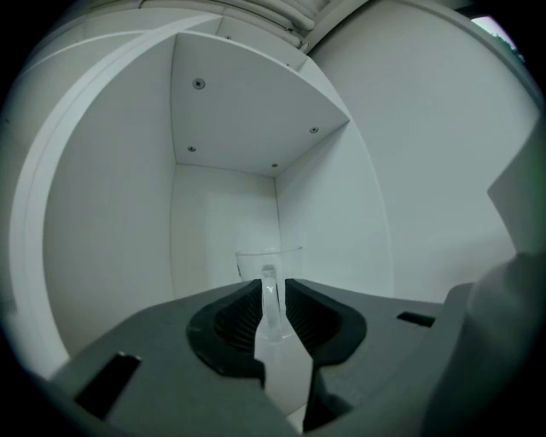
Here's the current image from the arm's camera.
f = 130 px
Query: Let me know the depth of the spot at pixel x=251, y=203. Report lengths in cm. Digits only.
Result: 31.8
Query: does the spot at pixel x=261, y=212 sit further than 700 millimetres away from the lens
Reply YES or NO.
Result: NO.
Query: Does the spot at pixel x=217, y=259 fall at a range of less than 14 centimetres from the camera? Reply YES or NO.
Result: NO.
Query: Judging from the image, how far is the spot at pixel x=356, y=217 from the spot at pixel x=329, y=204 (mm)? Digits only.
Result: 54
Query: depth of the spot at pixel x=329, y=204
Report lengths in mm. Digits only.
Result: 222
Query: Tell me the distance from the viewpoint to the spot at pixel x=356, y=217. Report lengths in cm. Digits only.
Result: 18.1
